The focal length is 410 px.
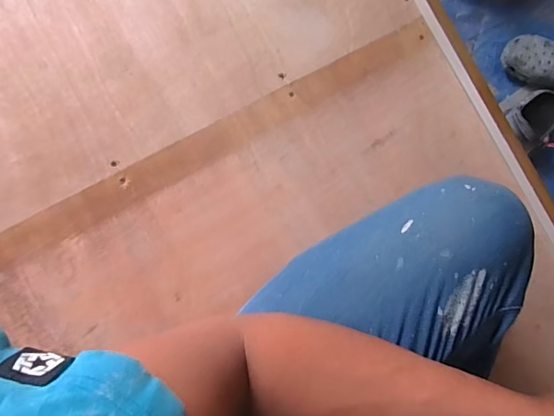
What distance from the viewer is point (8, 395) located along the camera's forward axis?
0.632 ft

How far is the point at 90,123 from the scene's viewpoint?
56.7cm

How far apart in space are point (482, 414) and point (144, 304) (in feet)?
1.380

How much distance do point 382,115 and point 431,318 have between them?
0.321 m

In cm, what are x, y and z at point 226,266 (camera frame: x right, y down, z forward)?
(-6.4, 7.5, 56.4)

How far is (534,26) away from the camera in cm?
92.2

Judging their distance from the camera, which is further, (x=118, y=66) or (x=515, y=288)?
(x=118, y=66)

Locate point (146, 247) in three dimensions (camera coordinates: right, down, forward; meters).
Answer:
(-0.167, 0.049, 0.568)

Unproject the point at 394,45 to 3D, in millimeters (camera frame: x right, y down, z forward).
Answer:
(168, -233, 555)

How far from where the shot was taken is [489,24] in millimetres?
912

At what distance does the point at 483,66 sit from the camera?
36.32 inches

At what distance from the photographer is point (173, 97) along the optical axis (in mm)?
565

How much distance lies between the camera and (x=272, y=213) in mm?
564

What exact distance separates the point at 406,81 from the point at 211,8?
0.956ft

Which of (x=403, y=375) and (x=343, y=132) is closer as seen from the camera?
(x=403, y=375)

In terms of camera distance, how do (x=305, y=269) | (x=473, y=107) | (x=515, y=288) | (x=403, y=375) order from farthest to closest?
(x=473, y=107), (x=305, y=269), (x=515, y=288), (x=403, y=375)

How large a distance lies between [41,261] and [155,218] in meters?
0.146

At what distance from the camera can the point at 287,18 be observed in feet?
1.833

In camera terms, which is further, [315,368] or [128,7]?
[128,7]

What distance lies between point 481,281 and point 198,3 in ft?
1.638

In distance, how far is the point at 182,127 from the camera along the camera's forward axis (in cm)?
56.6

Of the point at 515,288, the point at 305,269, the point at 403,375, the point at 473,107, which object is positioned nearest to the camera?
the point at 403,375

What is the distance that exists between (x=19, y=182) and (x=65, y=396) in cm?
45.6
